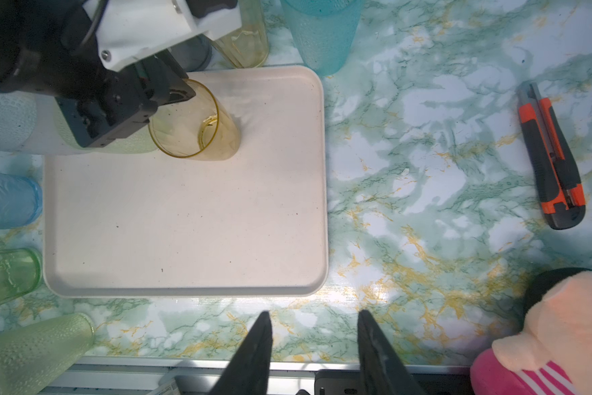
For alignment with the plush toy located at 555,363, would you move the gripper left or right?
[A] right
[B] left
A
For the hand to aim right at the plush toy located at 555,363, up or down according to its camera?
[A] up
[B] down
B
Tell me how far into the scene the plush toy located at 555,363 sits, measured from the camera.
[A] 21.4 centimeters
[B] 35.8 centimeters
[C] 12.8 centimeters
A
